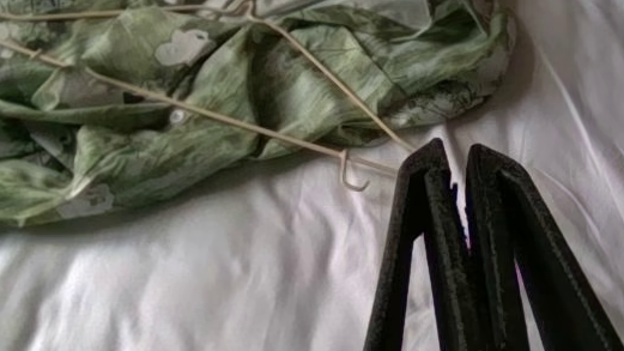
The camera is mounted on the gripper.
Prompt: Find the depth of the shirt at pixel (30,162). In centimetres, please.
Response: 62.4

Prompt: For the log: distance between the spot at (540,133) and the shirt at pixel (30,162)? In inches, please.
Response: 16.1

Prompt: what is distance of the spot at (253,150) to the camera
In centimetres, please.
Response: 62.3

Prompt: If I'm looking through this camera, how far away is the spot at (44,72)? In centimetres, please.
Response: 62.1

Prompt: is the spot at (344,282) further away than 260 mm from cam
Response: Yes

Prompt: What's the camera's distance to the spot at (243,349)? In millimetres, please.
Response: 544

